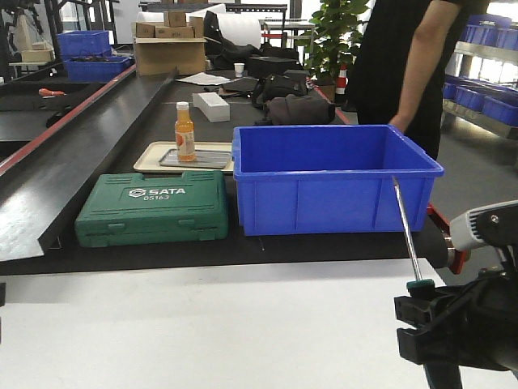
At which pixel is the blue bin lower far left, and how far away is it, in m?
(80, 70), 3.269 m
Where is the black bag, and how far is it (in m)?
(288, 83), 2.149 m
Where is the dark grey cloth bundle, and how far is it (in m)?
(291, 109), 1.609 m
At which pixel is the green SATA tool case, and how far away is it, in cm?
(121, 208), 95.3 cm
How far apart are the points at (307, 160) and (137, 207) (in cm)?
53.9
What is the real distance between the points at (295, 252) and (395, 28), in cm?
93.2
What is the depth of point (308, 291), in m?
0.859
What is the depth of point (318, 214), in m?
0.948
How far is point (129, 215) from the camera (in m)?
0.924
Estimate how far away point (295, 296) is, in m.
0.845
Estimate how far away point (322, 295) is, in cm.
84.8
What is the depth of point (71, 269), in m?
0.920
